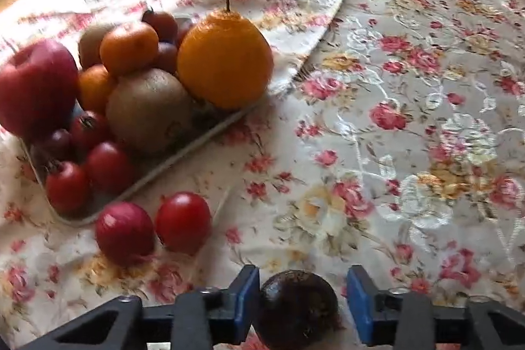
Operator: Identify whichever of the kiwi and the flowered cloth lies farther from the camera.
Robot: the flowered cloth
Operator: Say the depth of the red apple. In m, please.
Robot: about 0.197 metres
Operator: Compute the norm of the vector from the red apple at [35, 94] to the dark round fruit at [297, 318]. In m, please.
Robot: about 0.220 metres
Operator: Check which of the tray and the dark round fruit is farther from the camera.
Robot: the tray
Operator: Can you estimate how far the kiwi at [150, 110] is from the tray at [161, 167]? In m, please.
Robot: about 0.038 metres
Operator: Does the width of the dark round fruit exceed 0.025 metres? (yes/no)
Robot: yes
